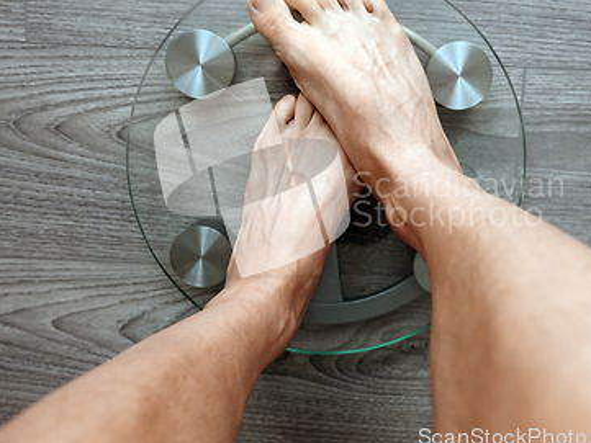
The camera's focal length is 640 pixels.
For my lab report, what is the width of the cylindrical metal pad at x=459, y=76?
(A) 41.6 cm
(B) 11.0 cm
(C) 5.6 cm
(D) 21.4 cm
C
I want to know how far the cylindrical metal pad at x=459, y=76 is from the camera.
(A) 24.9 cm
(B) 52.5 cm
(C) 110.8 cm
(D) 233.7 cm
B
